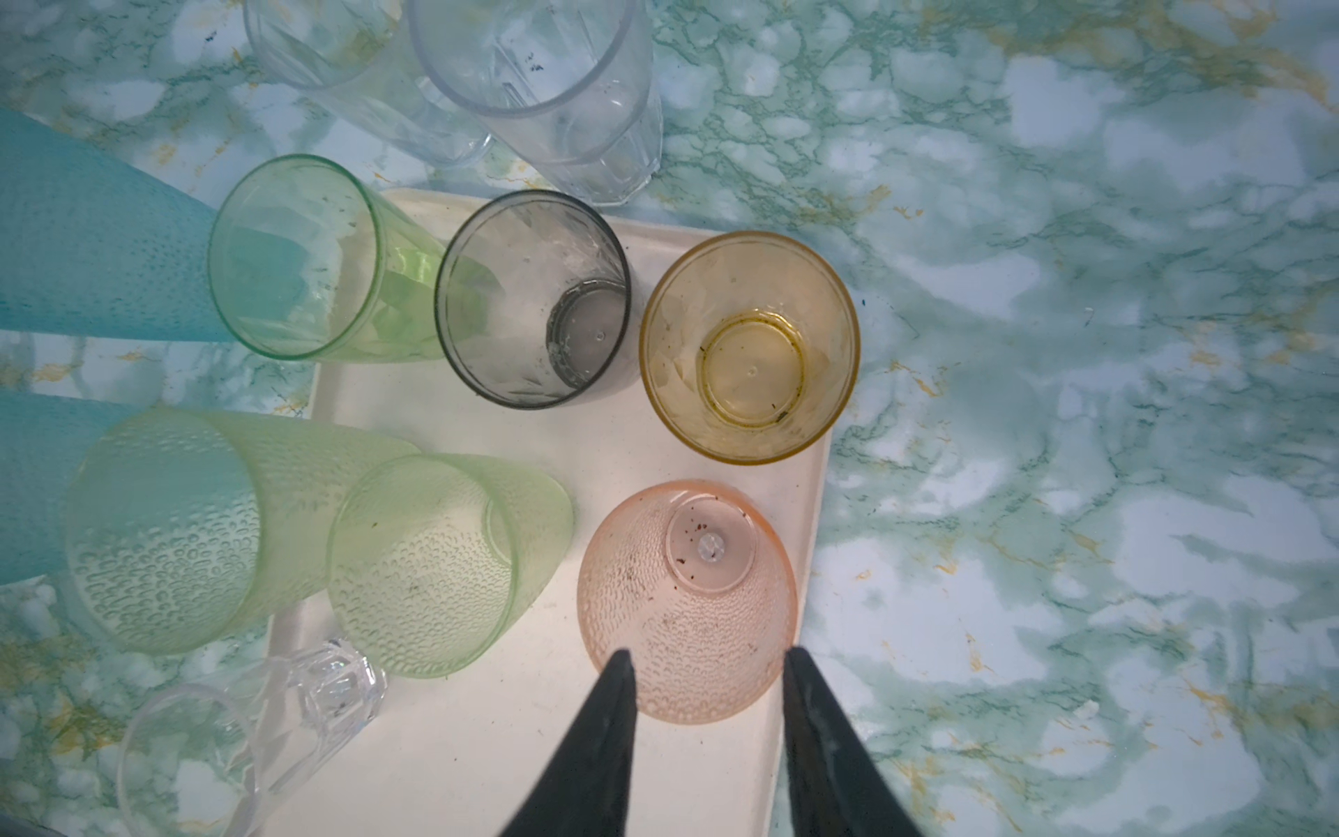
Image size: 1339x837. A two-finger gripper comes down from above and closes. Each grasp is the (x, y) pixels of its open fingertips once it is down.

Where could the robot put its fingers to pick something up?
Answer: [[641, 665], [786, 492]]

